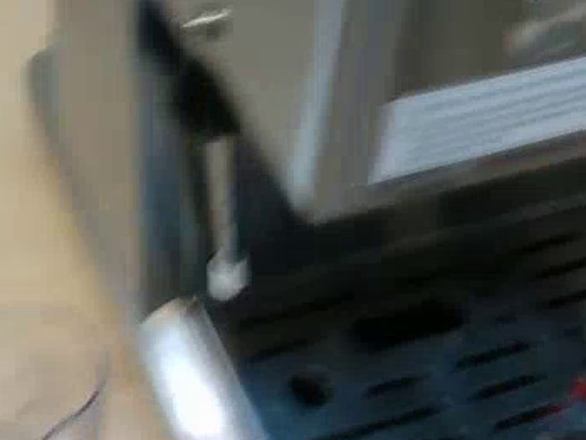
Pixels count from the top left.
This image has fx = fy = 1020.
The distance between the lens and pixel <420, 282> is 452 mm.
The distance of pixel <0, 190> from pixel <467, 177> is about 348 mm.
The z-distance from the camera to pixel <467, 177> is 247 mm.
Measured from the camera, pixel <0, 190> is 535 mm away.
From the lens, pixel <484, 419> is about 407 mm away.
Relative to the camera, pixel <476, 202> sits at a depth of 463 mm.
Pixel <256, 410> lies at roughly 396 mm from the camera.
